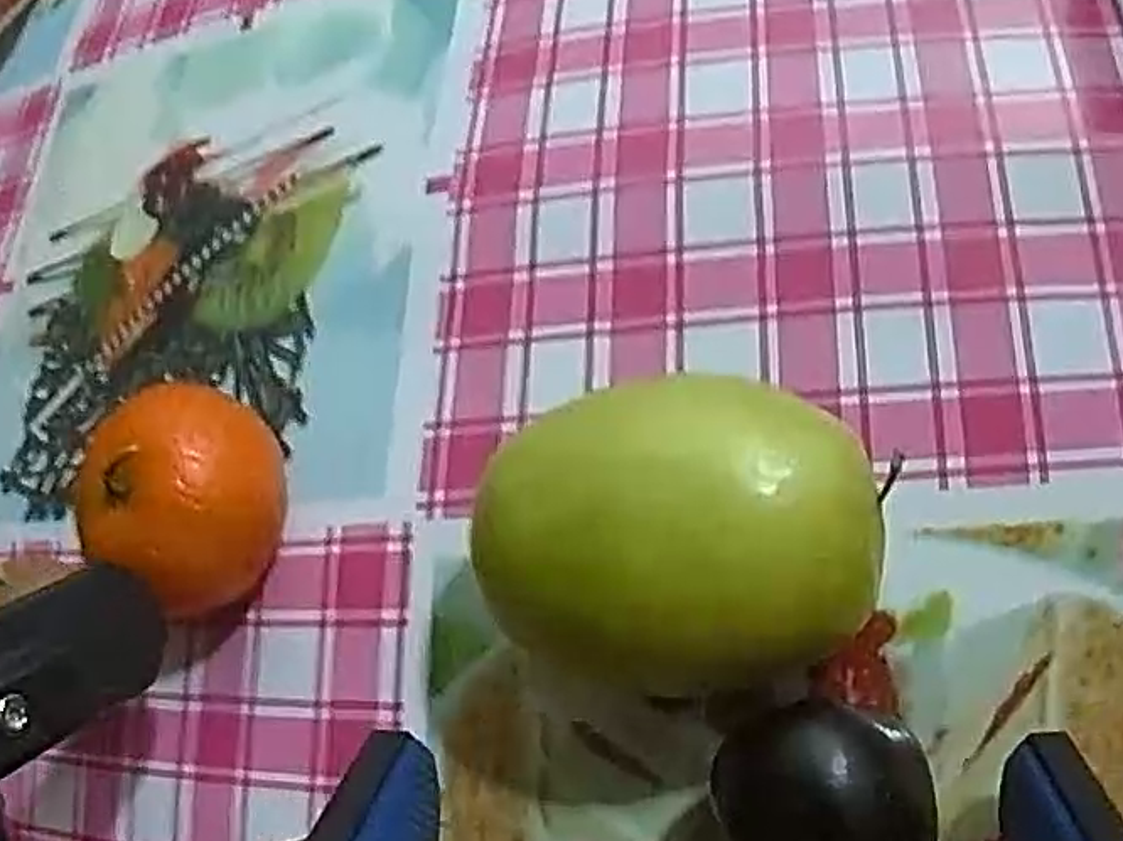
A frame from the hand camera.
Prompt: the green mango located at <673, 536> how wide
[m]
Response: 0.048 meters.

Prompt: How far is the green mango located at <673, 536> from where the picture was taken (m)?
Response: 0.111 meters.

